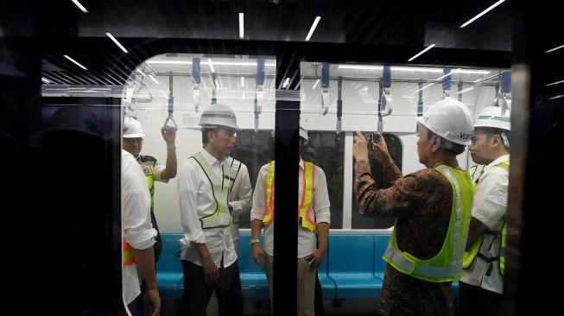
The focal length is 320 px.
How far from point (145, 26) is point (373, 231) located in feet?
5.10

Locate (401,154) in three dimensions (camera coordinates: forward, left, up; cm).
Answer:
(155, -58, 2)

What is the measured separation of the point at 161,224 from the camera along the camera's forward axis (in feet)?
4.72

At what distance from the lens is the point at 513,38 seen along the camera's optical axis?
1.41m

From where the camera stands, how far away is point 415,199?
1.51m

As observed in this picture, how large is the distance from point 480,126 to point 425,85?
1.17ft

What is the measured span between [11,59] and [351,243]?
1833mm

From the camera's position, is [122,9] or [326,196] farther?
[326,196]

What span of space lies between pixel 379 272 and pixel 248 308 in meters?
0.76

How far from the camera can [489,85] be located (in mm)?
1477

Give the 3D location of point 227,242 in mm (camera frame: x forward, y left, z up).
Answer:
(1472, 249, -385)

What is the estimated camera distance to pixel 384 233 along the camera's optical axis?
70.3 inches

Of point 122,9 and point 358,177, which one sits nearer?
point 122,9

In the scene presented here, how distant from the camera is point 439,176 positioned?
1.54m

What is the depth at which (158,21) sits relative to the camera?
1315 millimetres

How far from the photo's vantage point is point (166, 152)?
1.38 metres

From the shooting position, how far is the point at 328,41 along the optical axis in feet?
4.41

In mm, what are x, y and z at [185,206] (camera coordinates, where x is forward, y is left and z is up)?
(1438, 433, -218)

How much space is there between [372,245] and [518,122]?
3.22 ft

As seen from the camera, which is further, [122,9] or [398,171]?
[398,171]

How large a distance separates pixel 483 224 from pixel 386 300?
62 centimetres
